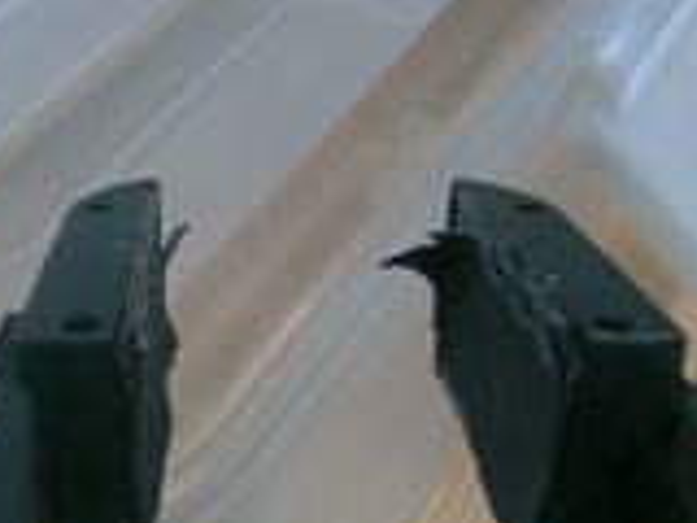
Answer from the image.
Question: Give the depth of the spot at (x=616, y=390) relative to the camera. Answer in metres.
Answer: 0.081 metres

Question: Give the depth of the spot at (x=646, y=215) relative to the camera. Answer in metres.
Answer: 0.182 metres

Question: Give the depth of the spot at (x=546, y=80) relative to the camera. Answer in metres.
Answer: 0.170 metres

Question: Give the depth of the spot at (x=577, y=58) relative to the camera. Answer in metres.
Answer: 0.172 metres

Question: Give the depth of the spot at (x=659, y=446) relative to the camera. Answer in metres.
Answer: 0.082 metres

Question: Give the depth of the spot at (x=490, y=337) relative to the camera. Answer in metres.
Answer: 0.097 metres

